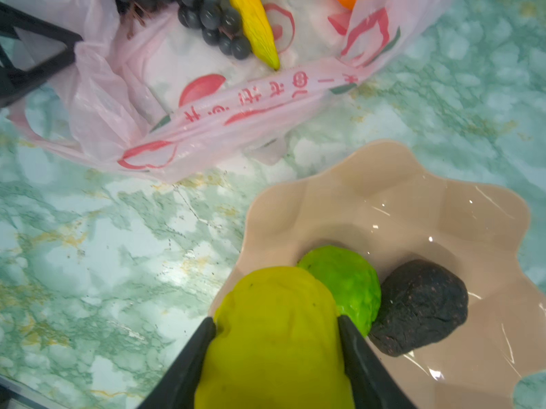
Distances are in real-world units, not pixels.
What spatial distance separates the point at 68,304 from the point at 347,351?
308 millimetres

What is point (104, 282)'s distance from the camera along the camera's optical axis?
248 mm

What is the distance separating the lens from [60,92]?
8.25 inches

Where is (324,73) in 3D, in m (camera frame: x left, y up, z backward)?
(-0.038, 0.091, -0.166)

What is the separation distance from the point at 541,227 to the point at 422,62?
188 millimetres

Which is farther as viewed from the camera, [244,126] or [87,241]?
[87,241]

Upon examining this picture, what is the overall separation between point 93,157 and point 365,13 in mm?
251

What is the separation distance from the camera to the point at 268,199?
17.1 centimetres

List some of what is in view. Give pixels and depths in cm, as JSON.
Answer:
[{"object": "peach dish", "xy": [387, 198], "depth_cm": 19.8}, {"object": "green fruit", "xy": [345, 283], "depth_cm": 16.1}, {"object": "yellow fruit", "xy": [277, 340], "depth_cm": 7.4}, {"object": "dark fruit", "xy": [419, 307], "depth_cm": 17.3}]

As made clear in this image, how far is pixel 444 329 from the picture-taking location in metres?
0.169

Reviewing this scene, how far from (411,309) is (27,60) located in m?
0.369

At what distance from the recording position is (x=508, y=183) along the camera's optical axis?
0.721 ft

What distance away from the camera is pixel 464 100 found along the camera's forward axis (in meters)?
0.219

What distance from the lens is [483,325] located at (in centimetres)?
19.4

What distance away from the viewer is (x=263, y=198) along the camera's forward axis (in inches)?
6.65

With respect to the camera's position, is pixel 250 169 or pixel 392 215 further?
pixel 250 169

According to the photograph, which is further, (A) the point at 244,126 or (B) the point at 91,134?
(B) the point at 91,134

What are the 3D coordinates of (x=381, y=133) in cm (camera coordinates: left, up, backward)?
(-10.7, 6.6, -22.5)
